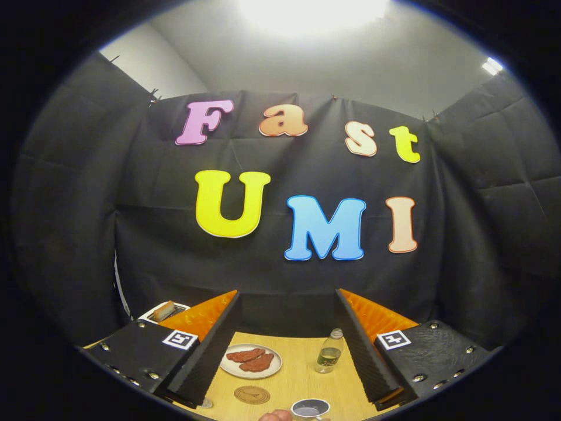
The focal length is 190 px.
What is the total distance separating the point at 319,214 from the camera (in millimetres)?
768

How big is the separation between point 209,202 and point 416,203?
38.52 inches

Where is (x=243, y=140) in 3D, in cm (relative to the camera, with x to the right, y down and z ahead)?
(-17.2, -37.3, 82.2)

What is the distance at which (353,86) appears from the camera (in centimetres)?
150.9

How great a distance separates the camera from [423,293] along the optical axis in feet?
2.333

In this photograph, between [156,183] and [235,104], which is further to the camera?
[235,104]

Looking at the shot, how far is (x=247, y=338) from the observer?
1.885 ft

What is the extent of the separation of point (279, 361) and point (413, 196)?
1015 mm

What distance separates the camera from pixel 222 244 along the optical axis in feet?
2.413

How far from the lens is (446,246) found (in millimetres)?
697

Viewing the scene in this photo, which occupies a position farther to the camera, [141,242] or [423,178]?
[423,178]

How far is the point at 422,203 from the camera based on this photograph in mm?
797

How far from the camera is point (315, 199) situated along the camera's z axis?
2.566 feet

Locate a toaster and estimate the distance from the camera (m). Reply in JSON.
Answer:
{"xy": [165, 312], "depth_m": 0.436}

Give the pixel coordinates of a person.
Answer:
(275, 416)

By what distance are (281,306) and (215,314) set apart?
71.1 centimetres

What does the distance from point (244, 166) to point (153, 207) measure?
18.23 inches

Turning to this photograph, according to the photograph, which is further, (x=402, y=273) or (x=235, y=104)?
(x=235, y=104)

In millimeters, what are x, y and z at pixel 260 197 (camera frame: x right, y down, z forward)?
(-81, -58, 767)
